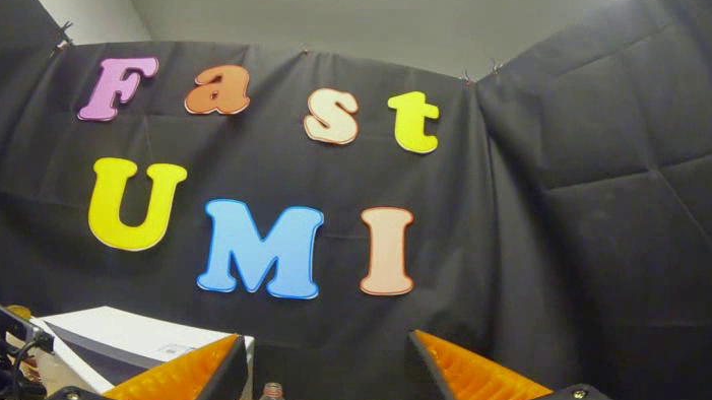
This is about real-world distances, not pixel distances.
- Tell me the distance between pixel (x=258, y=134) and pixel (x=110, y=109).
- 54.4 cm
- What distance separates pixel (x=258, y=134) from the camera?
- 96.6 cm
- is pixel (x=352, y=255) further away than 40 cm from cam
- yes
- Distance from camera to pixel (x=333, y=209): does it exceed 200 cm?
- no
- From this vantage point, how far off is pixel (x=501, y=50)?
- 210.3 cm
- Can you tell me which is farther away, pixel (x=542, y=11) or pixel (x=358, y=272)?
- pixel (x=542, y=11)
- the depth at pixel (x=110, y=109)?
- 82.5 cm
